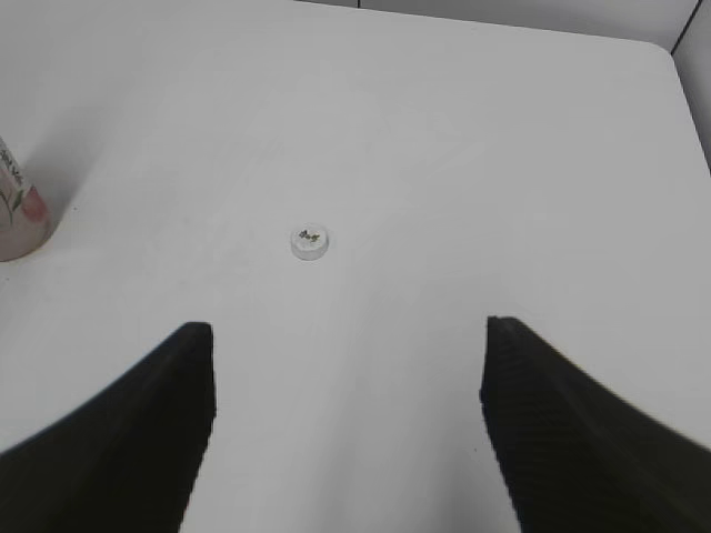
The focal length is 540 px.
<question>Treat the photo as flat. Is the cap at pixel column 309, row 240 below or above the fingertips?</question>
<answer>above</answer>
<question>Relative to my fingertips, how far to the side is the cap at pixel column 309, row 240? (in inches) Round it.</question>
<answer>left: 1</answer>
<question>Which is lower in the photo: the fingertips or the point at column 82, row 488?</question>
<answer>the point at column 82, row 488</answer>
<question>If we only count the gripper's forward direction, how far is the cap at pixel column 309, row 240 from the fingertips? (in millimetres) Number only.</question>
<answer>293</answer>
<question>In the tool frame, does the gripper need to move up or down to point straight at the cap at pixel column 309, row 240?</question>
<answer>down</answer>
